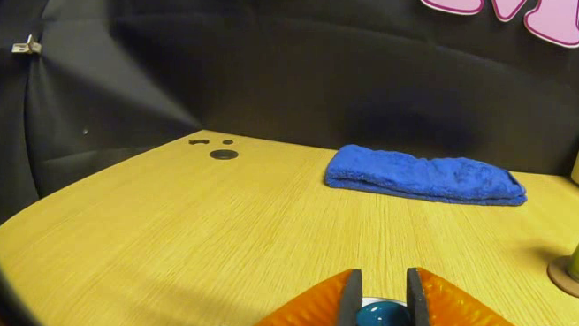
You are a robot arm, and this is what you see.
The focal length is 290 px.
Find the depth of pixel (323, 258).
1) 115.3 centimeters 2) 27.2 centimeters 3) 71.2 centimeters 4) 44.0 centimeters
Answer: 2
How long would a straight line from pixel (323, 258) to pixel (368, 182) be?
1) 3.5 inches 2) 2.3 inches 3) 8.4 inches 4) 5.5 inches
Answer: 3
